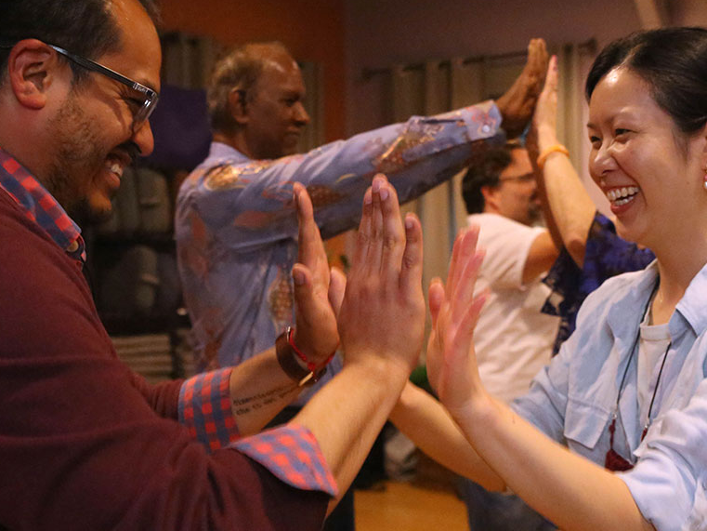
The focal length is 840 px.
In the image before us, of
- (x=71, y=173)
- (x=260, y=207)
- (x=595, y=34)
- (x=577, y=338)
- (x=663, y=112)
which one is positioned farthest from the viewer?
(x=595, y=34)

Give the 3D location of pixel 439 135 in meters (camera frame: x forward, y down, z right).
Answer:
(1.87, -0.29, 0.19)

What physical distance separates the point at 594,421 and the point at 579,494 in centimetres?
35

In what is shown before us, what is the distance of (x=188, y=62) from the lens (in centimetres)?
506

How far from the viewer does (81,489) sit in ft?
2.48

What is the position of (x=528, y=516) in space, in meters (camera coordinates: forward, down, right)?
(2.17, 0.65, 0.46)

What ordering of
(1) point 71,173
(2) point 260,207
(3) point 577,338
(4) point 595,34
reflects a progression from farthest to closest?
(4) point 595,34 > (2) point 260,207 > (3) point 577,338 > (1) point 71,173

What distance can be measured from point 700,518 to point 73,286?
82 centimetres

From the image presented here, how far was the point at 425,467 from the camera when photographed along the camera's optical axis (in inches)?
200

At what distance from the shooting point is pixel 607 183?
1372mm

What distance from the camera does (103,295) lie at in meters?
4.46

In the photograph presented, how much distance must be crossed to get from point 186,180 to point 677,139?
4.07ft

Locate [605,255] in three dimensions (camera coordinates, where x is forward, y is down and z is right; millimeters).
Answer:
(2044, -25, 619)

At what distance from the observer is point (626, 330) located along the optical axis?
1.45 m

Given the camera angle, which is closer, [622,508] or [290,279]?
[622,508]

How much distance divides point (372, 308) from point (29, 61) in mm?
487

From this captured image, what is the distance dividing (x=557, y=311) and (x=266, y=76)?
1.00 metres

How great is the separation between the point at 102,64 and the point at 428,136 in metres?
0.98

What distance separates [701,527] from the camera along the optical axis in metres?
1.08

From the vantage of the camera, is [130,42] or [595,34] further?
[595,34]

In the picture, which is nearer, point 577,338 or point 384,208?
point 384,208

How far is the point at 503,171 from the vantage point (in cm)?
324

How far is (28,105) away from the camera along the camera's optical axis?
3.19 feet
